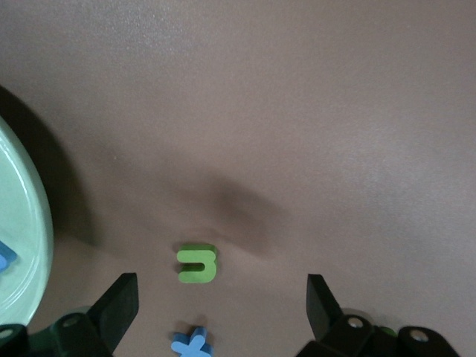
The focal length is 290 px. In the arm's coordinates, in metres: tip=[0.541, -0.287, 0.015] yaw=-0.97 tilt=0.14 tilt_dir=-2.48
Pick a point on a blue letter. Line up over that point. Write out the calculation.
Blue letter: pixel (4, 256)
Going straight down, the gripper lands at: (224, 269)
Error right in the picture ~ -0.130 m
Error up in the picture ~ 0.019 m
Picture right, in the arm's axes = (cos(yaw), sin(yaw)) = (cos(-0.97), sin(-0.97)) = (0.565, -0.825)
Picture up, in the arm's axes = (-sin(yaw), cos(yaw)) = (0.825, 0.565)
Move = error right * picture right + error up * picture up = -0.130 * (0.565, -0.825) + 0.019 * (0.825, 0.565) = (-0.058, 0.118) m
New position = tip + move = (0.541, -0.287) + (-0.058, 0.118) = (0.483, -0.169) m
Length of the move = sqrt((-0.058)**2 + 0.118**2) = 0.131 m
Lined up before the move (within 0.02 m)? 0.131 >= 0.02, so no
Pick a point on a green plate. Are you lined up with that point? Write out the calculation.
Green plate: pixel (26, 224)
Going straight down, the gripper lands at: (224, 269)
Error right in the picture ~ -0.118 m
Error up in the picture ~ 0.036 m
Picture right, in the arm's axes = (cos(yaw), sin(yaw)) = (cos(-0.97), sin(-0.97)) = (0.565, -0.825)
Picture up, in the arm's axes = (-sin(yaw), cos(yaw)) = (0.825, 0.565)
Move = error right * picture right + error up * picture up = -0.118 * (0.565, -0.825) + 0.036 * (0.825, 0.565) = (-0.037, 0.118) m
New position = tip + move = (0.541, -0.287) + (-0.037, 0.118) = (0.504, -0.169) m
Length of the move = sqrt((-0.037)**2 + 0.118**2) = 0.124 m
Lined up (within 0.02 m)? 0.124 >= 0.02, so no
